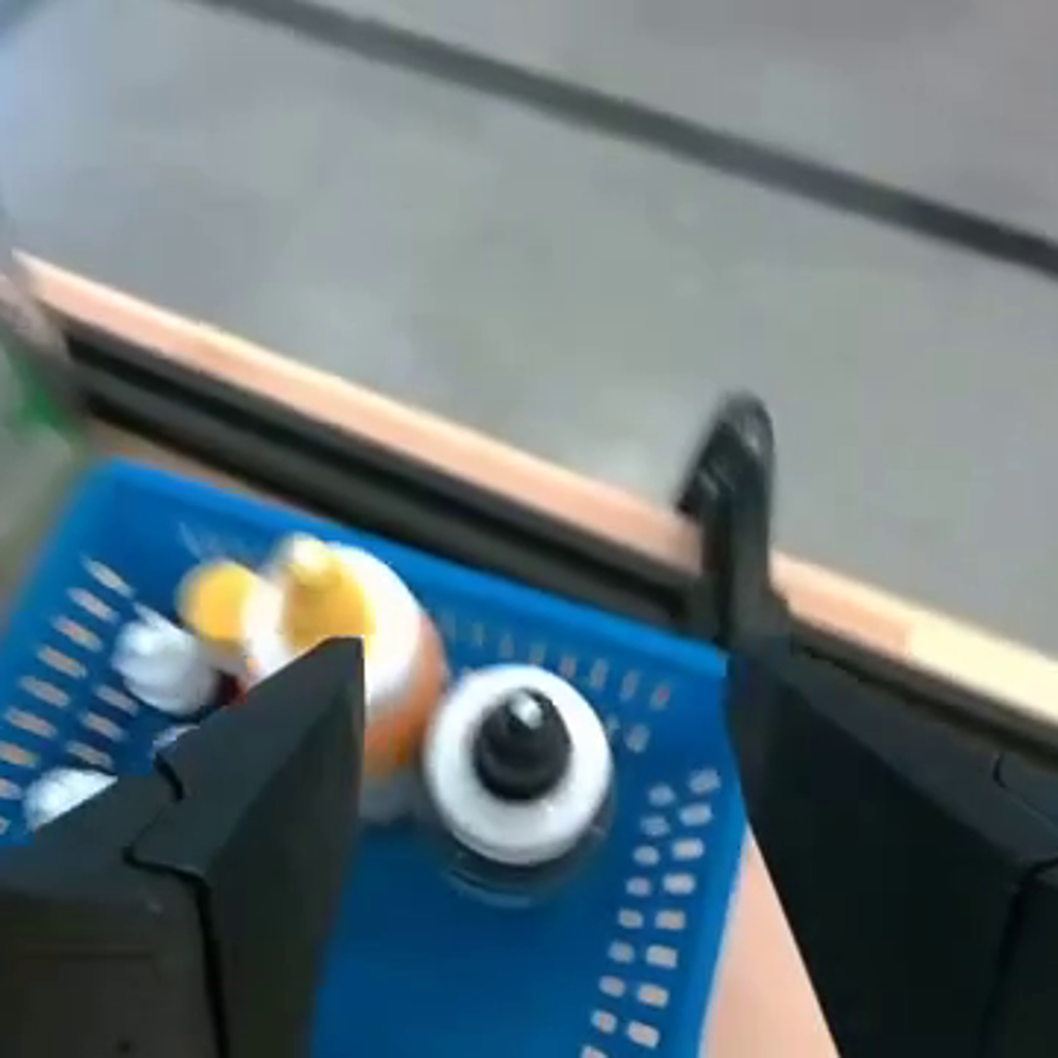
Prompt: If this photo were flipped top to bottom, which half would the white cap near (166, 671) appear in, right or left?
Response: left

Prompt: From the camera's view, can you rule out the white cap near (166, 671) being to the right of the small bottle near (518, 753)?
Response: yes

